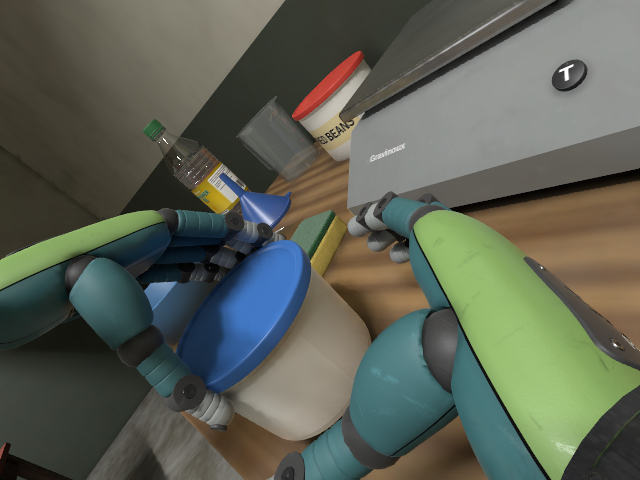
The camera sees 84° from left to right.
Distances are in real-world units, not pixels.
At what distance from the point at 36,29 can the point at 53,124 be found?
0.721m

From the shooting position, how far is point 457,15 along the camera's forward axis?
0.324m

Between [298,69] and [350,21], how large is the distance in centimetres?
16.7

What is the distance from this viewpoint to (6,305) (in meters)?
0.159

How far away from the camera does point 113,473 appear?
7.954ft

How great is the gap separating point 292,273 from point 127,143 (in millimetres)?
1534

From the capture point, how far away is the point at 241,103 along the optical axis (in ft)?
3.027

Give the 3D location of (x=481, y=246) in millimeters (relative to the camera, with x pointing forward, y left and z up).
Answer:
(105, -47, -2)

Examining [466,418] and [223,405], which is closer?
[466,418]

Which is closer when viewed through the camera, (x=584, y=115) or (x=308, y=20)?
(x=584, y=115)

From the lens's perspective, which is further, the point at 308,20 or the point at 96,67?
the point at 96,67

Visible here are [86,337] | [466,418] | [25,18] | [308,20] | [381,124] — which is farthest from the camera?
[86,337]

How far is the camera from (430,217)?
12.9cm

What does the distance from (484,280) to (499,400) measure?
0.031 meters

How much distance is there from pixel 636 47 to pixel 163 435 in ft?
9.063

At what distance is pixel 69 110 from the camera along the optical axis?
1.500 metres

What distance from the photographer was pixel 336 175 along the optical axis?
602 mm

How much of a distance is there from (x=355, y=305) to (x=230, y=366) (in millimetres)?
153

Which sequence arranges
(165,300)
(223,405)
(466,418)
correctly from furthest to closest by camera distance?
1. (165,300)
2. (223,405)
3. (466,418)

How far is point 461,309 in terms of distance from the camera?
3.59 inches

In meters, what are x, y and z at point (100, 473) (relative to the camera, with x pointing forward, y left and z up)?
(2.569, 1.576, -1.677)

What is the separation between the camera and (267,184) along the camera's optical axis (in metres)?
1.179

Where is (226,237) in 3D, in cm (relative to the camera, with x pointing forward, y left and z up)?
(25.8, 6.8, 0.2)
